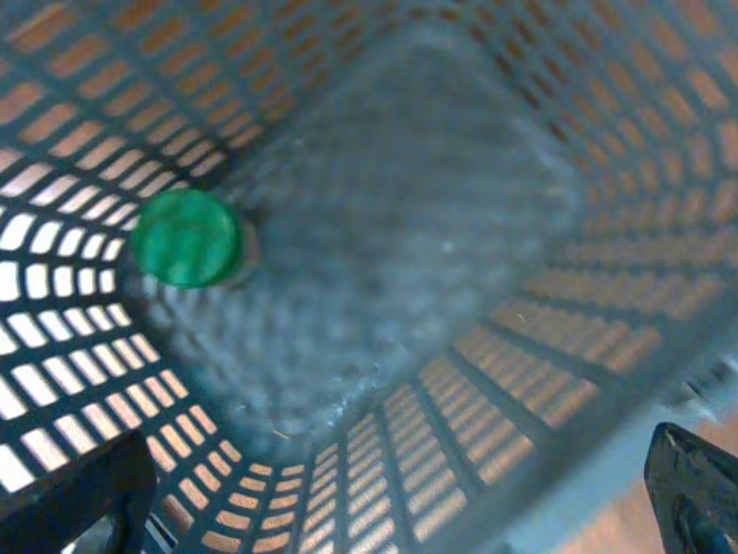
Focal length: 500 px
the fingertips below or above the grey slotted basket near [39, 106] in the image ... below
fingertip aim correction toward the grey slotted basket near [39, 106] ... 168 mm left, 43 mm up
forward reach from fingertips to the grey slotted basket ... 167 mm
